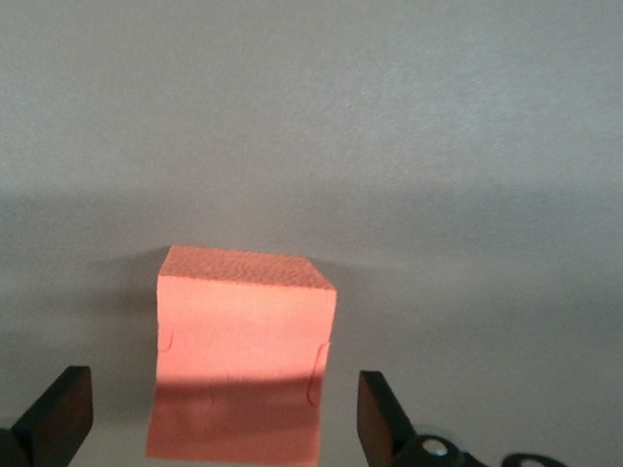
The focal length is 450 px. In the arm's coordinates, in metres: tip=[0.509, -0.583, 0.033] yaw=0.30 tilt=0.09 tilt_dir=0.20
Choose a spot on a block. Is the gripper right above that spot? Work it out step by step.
Block: pixel (241, 354)
Where the gripper would land: (225, 395)
Error right in the picture: about 0.005 m
Error up in the picture: about 0.025 m
Picture right, in the arm's axes = (cos(yaw), sin(yaw)) = (cos(0.30), sin(0.30)) = (0.955, 0.296)
Picture up, in the arm's axes = (-sin(yaw), cos(yaw)) = (-0.296, 0.955)
Move = error right * picture right + error up * picture up = 0.005 * (0.955, 0.296) + 0.025 * (-0.296, 0.955) = (-0.003, 0.025) m
Target = tip + move = (0.509, -0.583) + (-0.003, 0.025) = (0.506, -0.558) m
Distance to move = sqrt((-0.003)^2 + 0.025^2) = 0.025 m
Lined up (within 0.02 m)? 0.025 >= 0.02, so no
